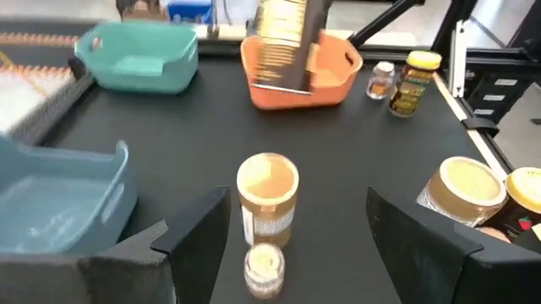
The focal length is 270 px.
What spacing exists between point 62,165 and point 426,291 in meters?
0.434

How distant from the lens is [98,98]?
519 millimetres

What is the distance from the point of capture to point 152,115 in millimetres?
488

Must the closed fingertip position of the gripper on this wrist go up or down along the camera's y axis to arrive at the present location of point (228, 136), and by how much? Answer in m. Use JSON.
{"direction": "up", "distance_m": 0.050}

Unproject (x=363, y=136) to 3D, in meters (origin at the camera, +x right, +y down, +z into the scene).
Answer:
(0.152, -0.031, 0.462)

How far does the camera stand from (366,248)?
326 mm

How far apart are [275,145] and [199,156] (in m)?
0.121

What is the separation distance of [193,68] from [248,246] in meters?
0.385

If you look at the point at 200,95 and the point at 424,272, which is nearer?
the point at 424,272

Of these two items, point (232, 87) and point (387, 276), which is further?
point (232, 87)

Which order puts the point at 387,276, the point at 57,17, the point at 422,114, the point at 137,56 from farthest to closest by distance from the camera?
the point at 57,17
the point at 137,56
the point at 422,114
the point at 387,276

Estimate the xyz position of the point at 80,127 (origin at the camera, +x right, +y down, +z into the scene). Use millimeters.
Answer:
(-325, -46, 460)

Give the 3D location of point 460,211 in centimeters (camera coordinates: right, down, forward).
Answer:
(17.6, 5.3, 25.4)

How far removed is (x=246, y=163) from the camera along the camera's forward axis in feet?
0.873

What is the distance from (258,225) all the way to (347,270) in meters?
0.124

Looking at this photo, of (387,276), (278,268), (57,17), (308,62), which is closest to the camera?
(308,62)

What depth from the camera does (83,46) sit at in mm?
507

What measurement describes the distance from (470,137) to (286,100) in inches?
12.70

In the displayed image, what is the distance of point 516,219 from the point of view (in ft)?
0.899

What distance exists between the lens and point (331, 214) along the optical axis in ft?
1.171

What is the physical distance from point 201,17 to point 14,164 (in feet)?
8.226

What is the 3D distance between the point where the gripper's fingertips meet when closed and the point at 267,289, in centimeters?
18.6

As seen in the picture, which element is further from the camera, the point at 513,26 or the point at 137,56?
the point at 513,26

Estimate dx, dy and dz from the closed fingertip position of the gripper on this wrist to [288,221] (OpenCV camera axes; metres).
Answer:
(0.006, 0.048, 0.165)

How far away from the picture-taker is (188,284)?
7.1 cm

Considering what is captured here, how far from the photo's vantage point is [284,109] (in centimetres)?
50.9

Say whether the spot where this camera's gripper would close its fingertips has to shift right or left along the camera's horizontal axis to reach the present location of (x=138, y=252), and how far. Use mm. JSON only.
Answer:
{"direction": "left", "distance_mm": 39}
